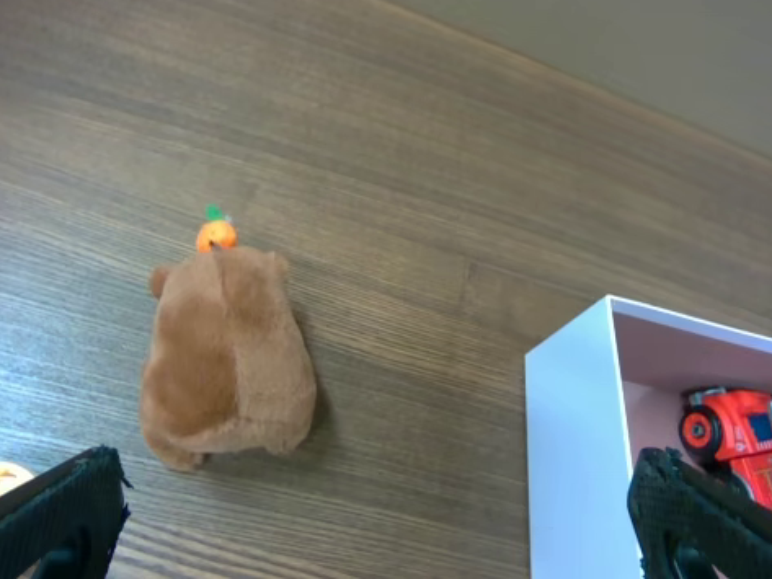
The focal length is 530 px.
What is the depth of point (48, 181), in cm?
33.1
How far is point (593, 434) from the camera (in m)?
0.272
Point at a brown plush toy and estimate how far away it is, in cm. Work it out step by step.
Position in the image: (227, 397)
Edge pixels: (202, 254), (236, 450)
Size in the image = √((236 − 202)² + (450 − 254)²) = 199 px
Actual size ≈ 9.1 cm
Distance from the camera = focal length × actual size ÷ size in the image = 530 × 9.1 ÷ 199 = 24.2 cm
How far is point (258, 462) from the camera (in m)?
0.284
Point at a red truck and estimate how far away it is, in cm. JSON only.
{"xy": [758, 439], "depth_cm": 32.0}
